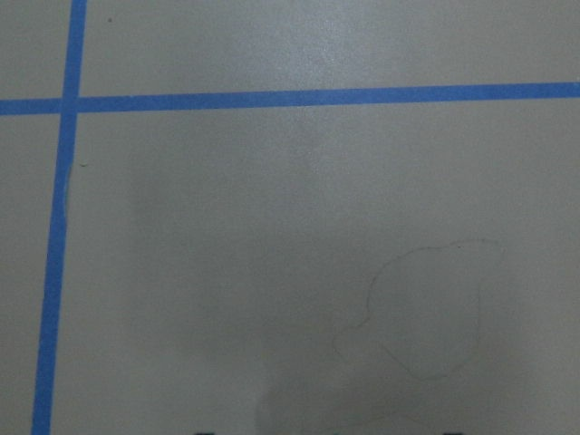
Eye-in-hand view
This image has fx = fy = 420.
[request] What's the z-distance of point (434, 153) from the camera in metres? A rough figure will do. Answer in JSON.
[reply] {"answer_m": 0.25}
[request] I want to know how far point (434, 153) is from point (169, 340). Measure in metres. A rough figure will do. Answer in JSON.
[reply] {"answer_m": 0.18}
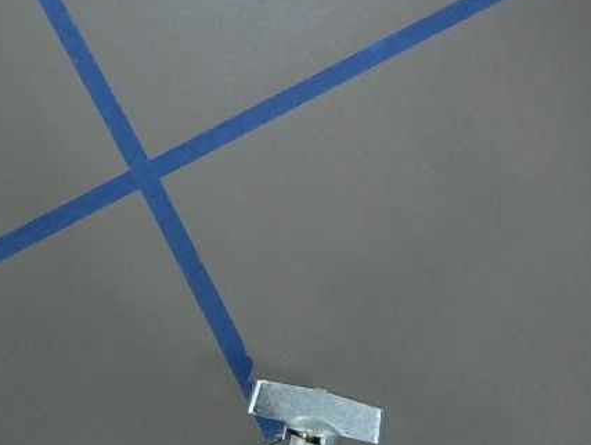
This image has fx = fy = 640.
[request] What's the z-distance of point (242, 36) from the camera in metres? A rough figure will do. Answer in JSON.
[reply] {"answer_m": 0.31}
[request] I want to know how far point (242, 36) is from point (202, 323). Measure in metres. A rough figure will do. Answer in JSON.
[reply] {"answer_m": 0.14}
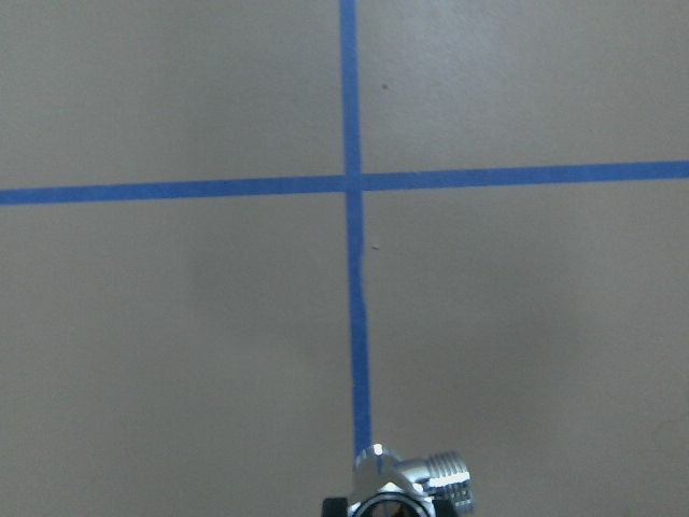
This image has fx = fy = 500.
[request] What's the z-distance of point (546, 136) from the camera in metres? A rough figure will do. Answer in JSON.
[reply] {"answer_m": 0.29}
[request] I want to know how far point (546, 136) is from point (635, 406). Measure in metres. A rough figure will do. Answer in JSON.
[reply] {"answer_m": 0.16}
